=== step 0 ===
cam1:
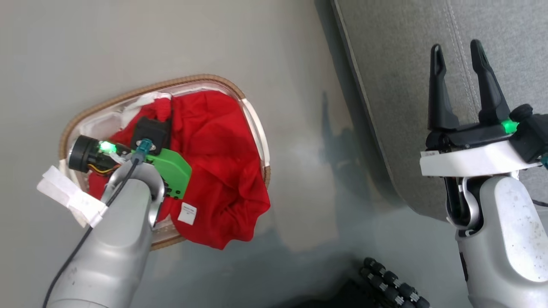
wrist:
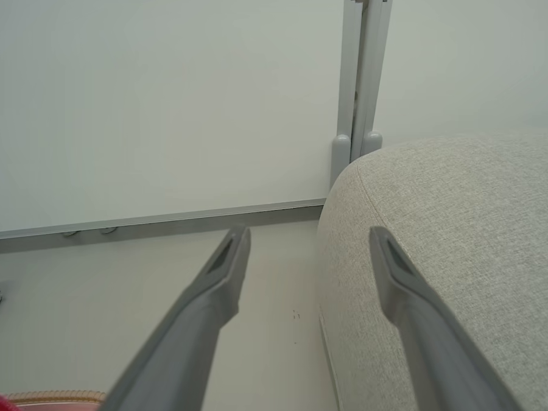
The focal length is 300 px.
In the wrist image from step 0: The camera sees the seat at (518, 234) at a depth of 19 cm.
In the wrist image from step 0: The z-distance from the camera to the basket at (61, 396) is 32 cm.
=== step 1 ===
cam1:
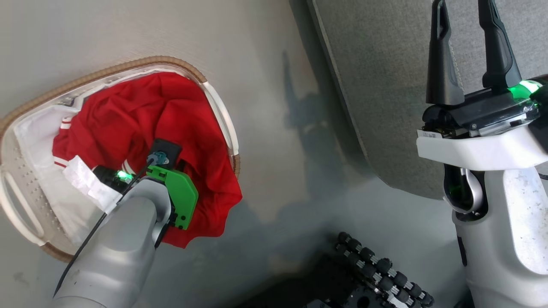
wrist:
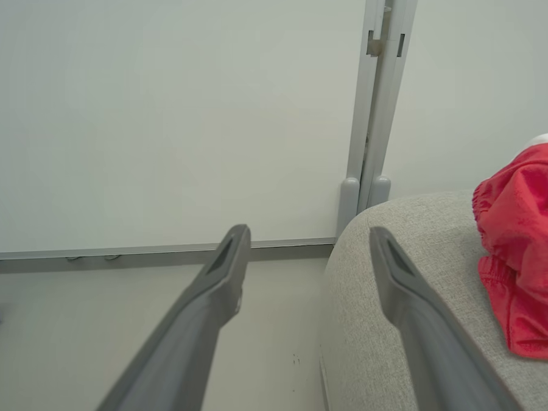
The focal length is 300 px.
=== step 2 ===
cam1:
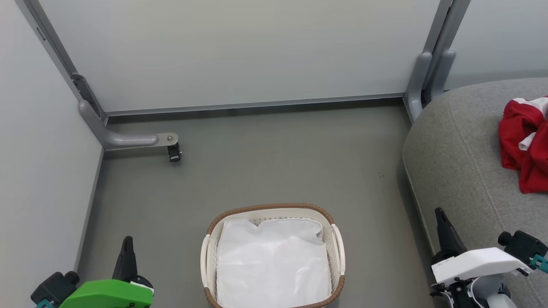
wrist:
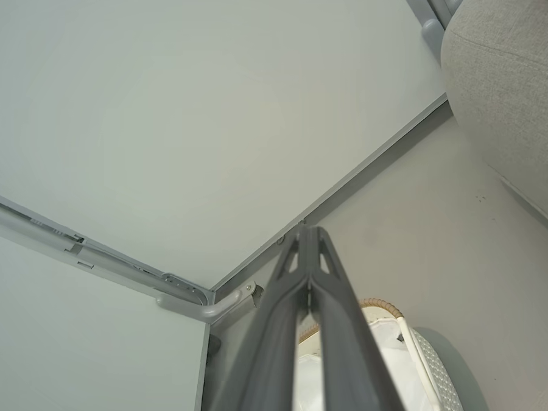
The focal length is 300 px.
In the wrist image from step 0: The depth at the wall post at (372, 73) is 56 cm.
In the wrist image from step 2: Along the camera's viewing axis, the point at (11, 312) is 62 cm out.
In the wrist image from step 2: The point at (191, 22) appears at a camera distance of 60 cm.
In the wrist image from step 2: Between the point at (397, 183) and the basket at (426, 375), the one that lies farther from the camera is the point at (397, 183).
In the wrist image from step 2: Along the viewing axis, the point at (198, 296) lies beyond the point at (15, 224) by 27 cm.
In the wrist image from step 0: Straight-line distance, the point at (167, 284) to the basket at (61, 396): 32 cm.
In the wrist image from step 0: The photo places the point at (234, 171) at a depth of 66 cm.
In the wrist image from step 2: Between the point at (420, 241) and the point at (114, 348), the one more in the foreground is the point at (420, 241).
